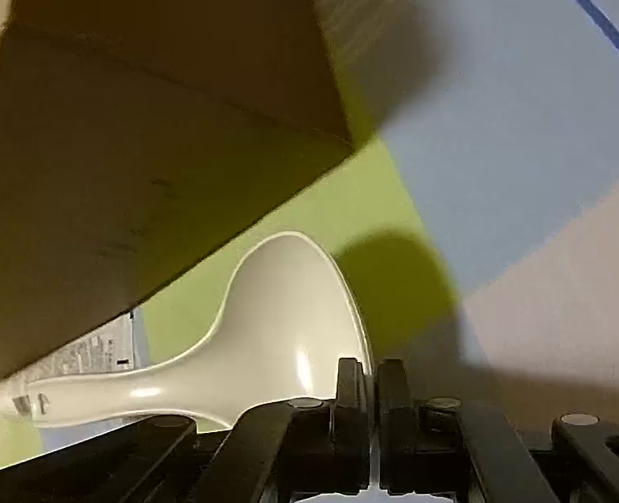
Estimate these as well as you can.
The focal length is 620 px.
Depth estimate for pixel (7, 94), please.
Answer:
It's 5.4 in away.
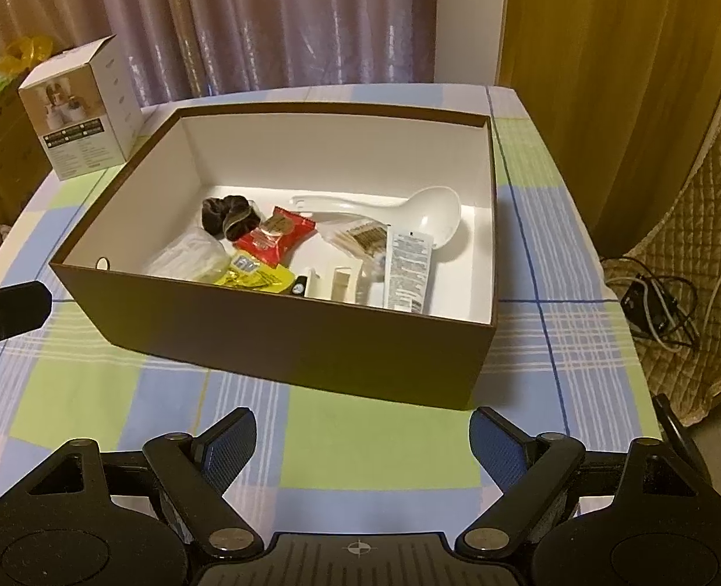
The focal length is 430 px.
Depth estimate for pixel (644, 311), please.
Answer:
It's 28.3 in away.
